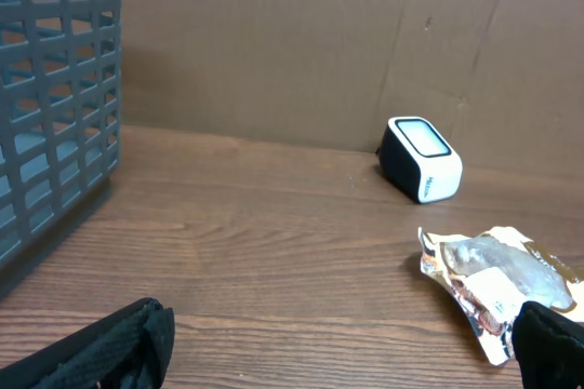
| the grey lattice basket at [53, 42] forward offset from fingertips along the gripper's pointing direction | 20.5 cm |
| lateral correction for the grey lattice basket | left 20.4 cm |
